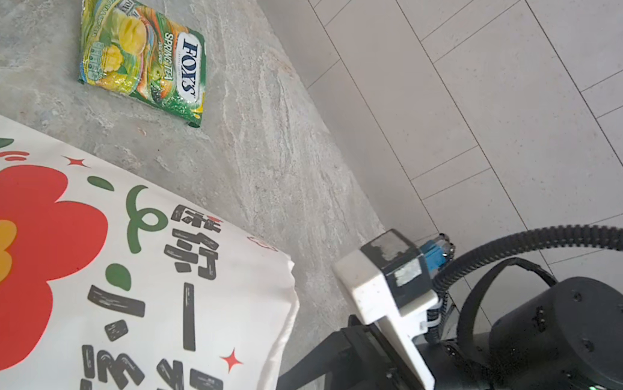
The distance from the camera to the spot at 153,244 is 7.3 inches.
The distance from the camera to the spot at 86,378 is 5.8 inches.
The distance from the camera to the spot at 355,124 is 30.4 inches.
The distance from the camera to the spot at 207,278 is 7.2 inches.
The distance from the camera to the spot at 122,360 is 6.1 inches.
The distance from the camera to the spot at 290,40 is 30.8 inches.
